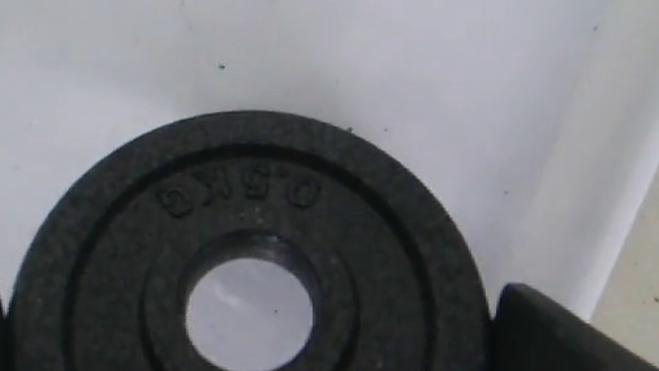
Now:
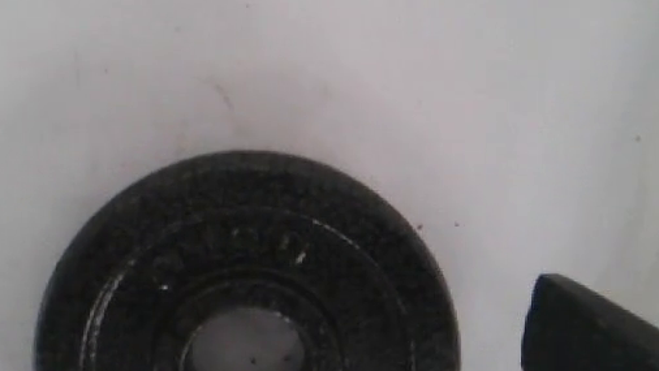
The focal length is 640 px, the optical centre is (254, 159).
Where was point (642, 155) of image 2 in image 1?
[538, 84]
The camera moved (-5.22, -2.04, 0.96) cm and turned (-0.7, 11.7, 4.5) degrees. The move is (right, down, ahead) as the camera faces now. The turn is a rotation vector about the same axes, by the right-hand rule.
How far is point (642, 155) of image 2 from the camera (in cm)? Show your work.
Same point in image 1: (538, 84)
Lens distortion: small
Corrected for the turn = (538, 84) rotated by (0.7, -11.7, -4.5) degrees = (387, 65)
Shift in x = 387 - 642 = -255 px
Pixels from centre = 387 - 254 = 133 px
Depth = (focal length * move right - pixels from centre * move ahead) / shift = (640 * (-5.22) - 133 * 0.96) / (-255) = (-3340.8 - 127.68) / (-255) = -3468.48 / (-255) = 13.6 cm
